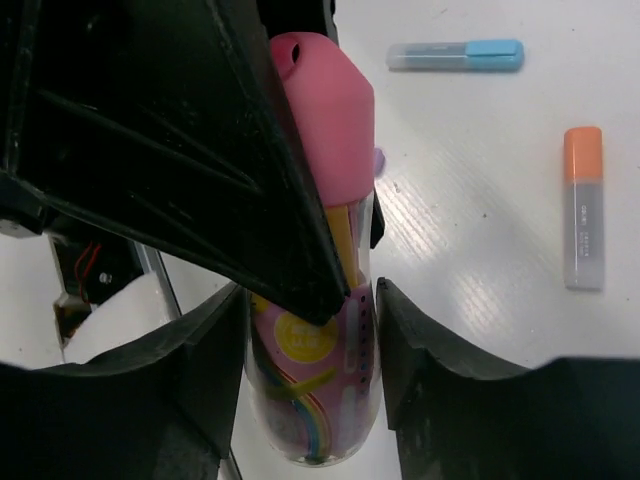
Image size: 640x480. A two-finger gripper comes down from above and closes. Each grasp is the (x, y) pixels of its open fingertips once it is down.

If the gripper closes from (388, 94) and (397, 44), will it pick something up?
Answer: No

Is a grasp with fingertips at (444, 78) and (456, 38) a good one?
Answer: Yes

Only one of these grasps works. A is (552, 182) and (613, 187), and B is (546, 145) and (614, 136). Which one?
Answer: A

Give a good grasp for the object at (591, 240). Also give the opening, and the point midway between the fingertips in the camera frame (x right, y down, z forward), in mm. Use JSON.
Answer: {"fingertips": [[547, 208], [619, 208]], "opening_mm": 45, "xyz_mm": [182, -21, 279]}

